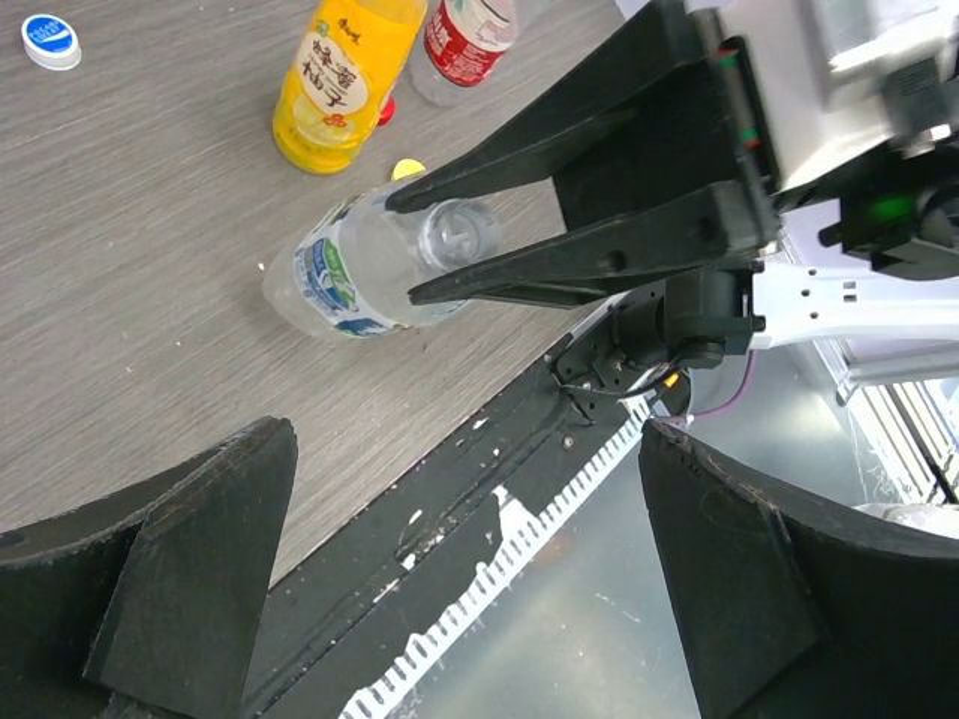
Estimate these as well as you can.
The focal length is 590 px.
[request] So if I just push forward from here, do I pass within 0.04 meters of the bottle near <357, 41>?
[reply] Nope
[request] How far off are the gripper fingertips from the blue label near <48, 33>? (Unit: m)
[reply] 0.426 meters
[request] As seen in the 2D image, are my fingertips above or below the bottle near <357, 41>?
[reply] Below
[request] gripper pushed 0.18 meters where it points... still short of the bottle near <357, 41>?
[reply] Yep
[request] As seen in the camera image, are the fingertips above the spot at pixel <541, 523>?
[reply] Yep
